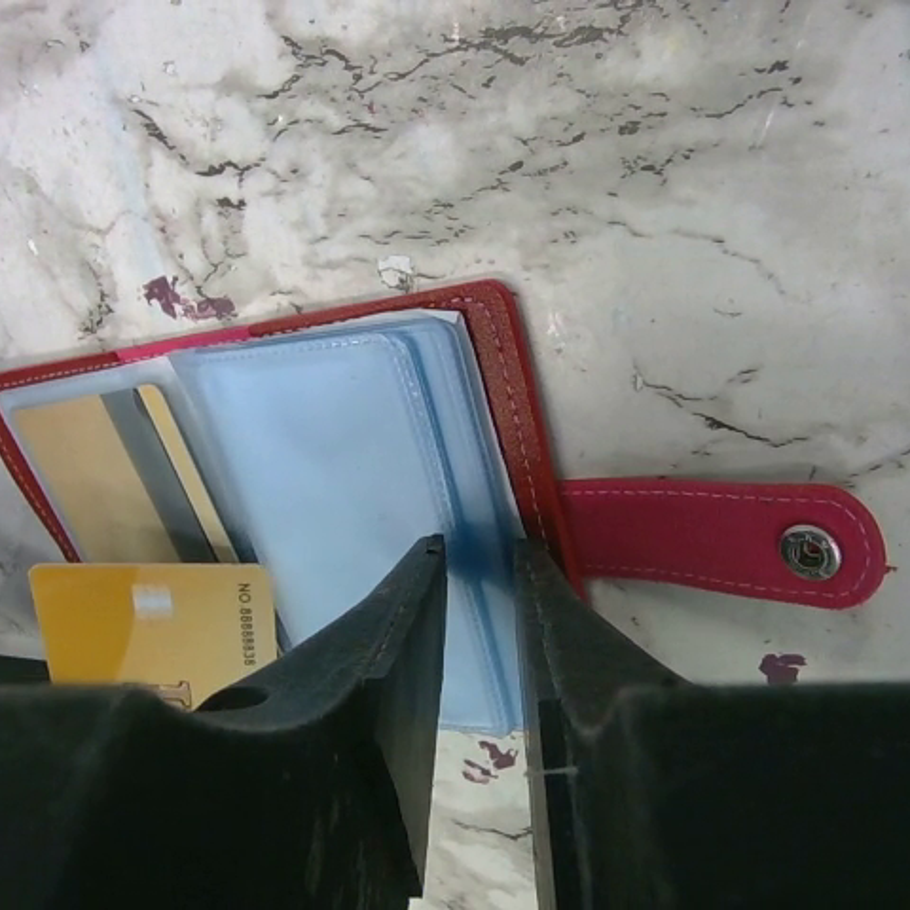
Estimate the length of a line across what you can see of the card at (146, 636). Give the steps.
Real span ≈ 5.3 cm
Endpoints: (42, 636), (273, 636)
Span in pixels = 273 - 42 = 231 px
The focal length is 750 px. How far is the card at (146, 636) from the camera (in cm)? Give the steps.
Depth = focal length · real span / span in pixels = 750 · 5.3 / 231 = 17.2 cm
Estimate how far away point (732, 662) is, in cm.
14.8
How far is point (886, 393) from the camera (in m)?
0.114
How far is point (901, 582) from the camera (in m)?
0.127
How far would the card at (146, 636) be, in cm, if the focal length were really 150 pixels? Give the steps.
Depth = focal length · real span / span in pixels = 150 · 5.3 / 231 = 3.4 cm
